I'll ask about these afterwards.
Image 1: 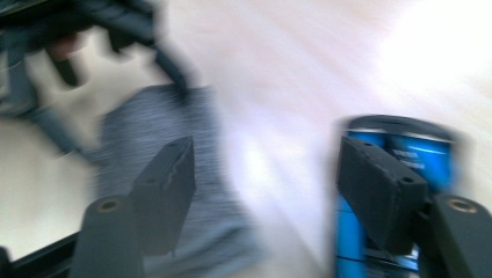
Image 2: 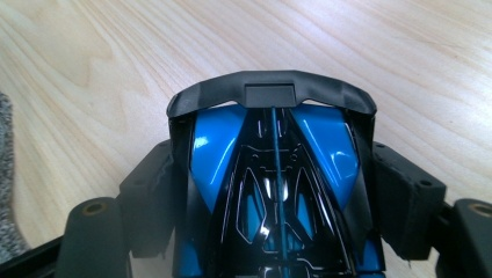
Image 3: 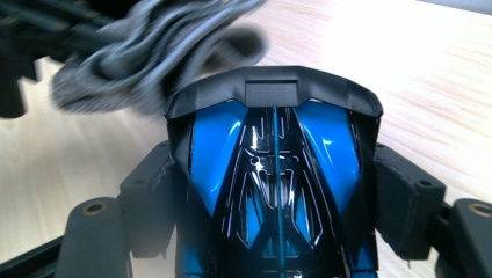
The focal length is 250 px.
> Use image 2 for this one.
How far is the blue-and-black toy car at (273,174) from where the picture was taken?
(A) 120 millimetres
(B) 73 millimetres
B
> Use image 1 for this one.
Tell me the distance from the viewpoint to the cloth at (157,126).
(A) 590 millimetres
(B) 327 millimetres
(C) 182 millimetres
C
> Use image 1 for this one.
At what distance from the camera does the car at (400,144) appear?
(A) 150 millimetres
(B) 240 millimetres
A
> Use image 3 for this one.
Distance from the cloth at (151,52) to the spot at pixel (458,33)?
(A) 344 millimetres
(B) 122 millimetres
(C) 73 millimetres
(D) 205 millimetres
A
